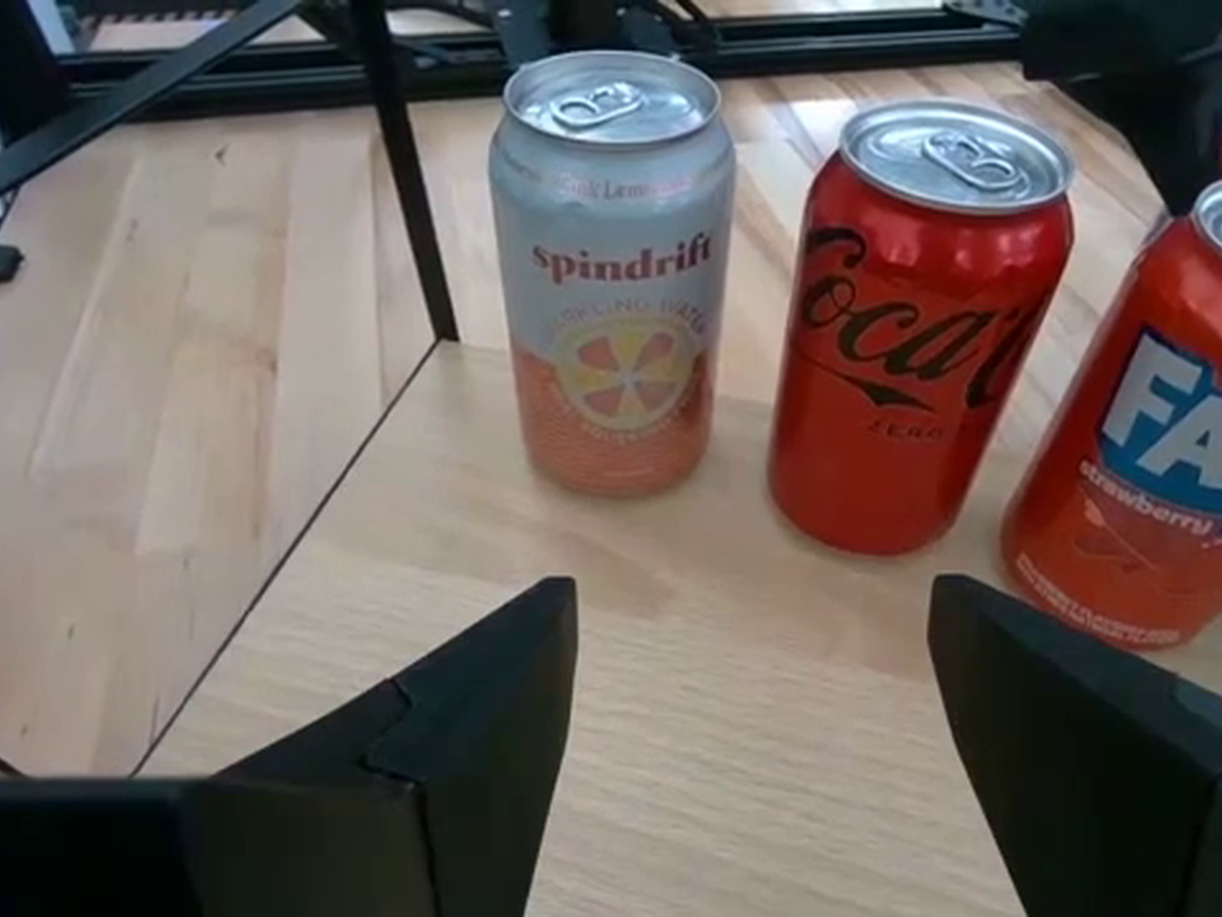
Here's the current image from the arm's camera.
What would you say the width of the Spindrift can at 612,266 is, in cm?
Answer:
6.0
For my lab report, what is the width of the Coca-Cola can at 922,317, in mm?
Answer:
60
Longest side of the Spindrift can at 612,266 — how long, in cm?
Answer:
12.8
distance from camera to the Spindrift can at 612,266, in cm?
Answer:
20.6
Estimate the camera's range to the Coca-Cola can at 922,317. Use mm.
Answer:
191
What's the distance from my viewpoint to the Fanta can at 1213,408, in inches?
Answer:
7.0
